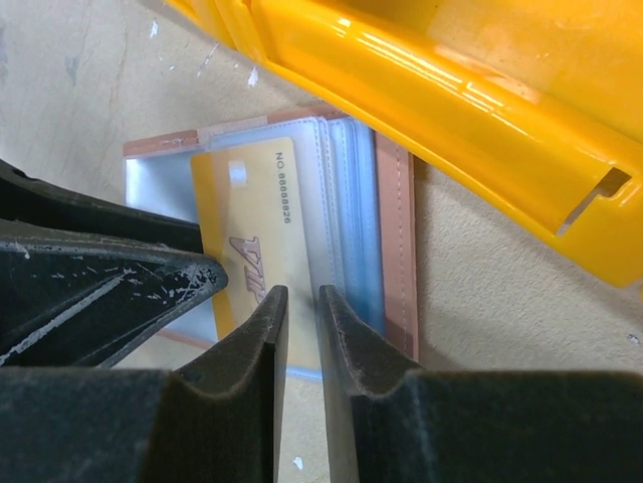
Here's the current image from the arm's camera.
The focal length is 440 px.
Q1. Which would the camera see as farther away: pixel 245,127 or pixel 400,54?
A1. Pixel 245,127

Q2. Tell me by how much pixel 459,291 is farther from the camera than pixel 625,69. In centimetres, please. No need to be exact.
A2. 3 centimetres

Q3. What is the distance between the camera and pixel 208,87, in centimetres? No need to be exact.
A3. 19 centimetres

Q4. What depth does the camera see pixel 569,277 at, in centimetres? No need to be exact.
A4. 12 centimetres

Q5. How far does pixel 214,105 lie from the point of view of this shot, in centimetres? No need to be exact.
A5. 19 centimetres

